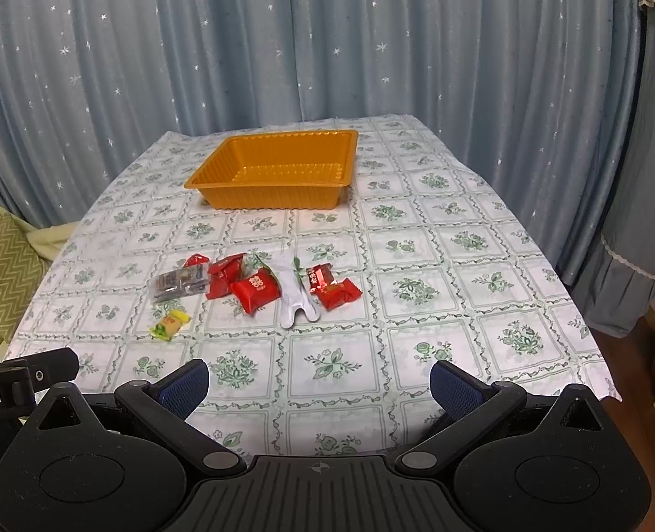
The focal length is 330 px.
Prompt: I need to know: is the small yellow candy at <170, 325> over 0.21 m from the camera?
Response: Yes.

Prompt: Need the closer of the spot at pixel <46, 252> and the empty orange tray at <275, 137> to the camera. Tell me briefly.
Response: Pretty sure it's the empty orange tray at <275, 137>.

Prompt: What distance is the spot at pixel <349, 365> from the camera at? Tell me briefly.
Response: 0.316 m, roughly.

Prompt: Please estimate how far the empty orange tray at <275, 137> lies from the small yellow candy at <170, 325>. Tell me briefly.
Response: roughly 0.435 m

Prompt: In terms of distance from the camera, does the spot at pixel <98, 157> exceed the spot at pixel <479, 221>?
Response: Yes.

Prompt: The spot at pixel <393, 345> is it farther from camera than the spot at pixel <148, 261>?
Response: No.

Prompt: Is distance camera to the spot at pixel <354, 285> smaller than 0.86 m?
Response: Yes.

Prompt: The spot at pixel <349, 365> to the spot at pixel <98, 157>, how far? Tell me briefly.
Response: Close to 1.122 m.

